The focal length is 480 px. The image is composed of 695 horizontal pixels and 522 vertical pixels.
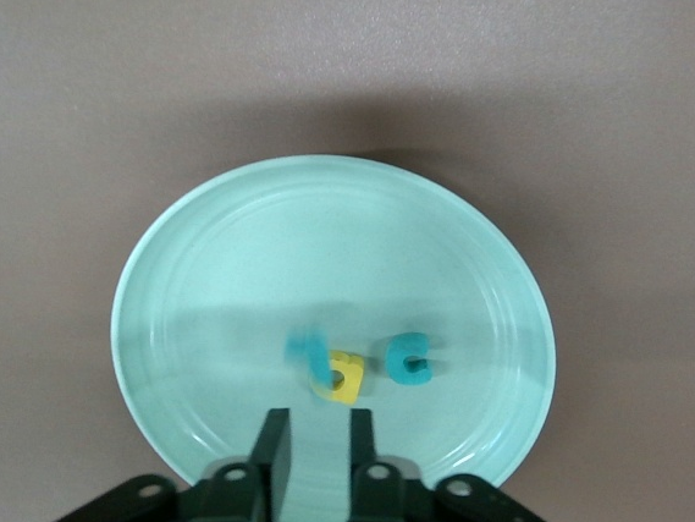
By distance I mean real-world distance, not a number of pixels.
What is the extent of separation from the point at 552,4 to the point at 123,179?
0.630 ft

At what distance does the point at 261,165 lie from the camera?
0.186 m

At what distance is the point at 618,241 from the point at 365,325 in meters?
0.117

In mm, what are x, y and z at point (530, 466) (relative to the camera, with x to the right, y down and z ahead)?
(97, 109, 251)

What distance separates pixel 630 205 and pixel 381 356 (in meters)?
0.127

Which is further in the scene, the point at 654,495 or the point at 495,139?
the point at 654,495

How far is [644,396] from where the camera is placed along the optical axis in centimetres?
23.0

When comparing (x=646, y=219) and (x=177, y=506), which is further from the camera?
(x=646, y=219)

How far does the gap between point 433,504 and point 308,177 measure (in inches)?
5.10

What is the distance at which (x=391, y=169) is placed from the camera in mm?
182

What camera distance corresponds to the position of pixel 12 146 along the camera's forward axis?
0.702 ft

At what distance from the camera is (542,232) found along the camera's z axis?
0.676ft

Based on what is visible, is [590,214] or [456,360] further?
[456,360]

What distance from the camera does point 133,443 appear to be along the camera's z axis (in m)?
0.270

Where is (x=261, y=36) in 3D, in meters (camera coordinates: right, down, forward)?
(-0.034, -0.090, 0.188)

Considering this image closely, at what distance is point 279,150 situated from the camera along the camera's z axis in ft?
0.672

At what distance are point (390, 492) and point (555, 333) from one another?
0.144 meters

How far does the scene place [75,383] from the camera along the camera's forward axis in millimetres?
259

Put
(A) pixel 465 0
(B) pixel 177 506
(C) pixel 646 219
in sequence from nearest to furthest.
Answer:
1. (B) pixel 177 506
2. (A) pixel 465 0
3. (C) pixel 646 219

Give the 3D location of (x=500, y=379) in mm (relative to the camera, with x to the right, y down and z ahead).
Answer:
(70, 55, 218)

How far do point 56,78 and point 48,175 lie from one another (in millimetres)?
44

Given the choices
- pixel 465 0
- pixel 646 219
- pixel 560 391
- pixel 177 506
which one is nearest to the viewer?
pixel 177 506

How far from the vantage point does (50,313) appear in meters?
0.245
